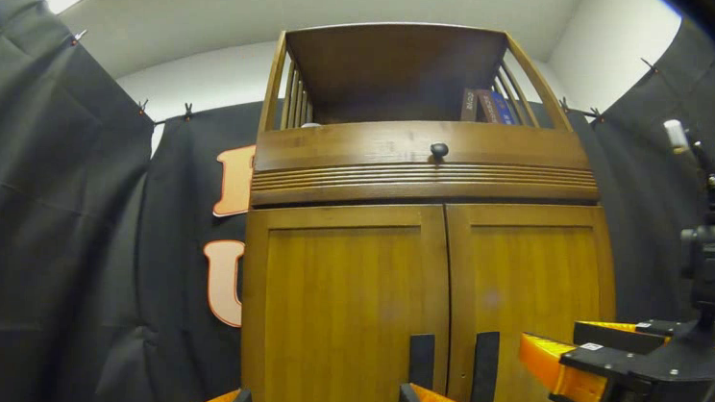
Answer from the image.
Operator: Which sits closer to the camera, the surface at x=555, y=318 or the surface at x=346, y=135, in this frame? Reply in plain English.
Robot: Of the two, the surface at x=555, y=318 and the surface at x=346, y=135, the one nearest the camera is the surface at x=555, y=318.
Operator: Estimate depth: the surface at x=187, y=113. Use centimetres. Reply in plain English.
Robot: Along the camera's viewing axis, the surface at x=187, y=113 is 122.3 centimetres out.
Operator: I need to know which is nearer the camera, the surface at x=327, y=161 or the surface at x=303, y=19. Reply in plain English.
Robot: The nearer to the camera, of the surface at x=327, y=161 and the surface at x=303, y=19, is the surface at x=327, y=161.
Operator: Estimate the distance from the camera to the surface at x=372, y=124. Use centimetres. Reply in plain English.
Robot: The distance between the lens and the surface at x=372, y=124 is 49.7 centimetres.
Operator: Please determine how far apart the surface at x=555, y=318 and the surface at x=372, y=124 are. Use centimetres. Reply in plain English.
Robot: A straight line from the surface at x=555, y=318 to the surface at x=372, y=124 would be 44.4 centimetres long.
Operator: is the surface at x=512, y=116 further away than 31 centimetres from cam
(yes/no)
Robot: Yes.
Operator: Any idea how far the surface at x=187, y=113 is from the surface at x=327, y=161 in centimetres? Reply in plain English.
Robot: The surface at x=187, y=113 and the surface at x=327, y=161 sit about 112.0 centimetres from each other.
